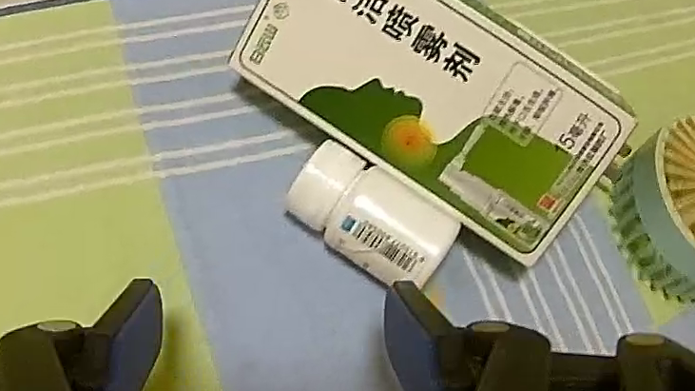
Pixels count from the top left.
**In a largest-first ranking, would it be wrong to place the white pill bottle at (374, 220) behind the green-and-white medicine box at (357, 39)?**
no

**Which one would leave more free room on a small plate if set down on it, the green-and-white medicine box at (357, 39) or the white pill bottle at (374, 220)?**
the white pill bottle

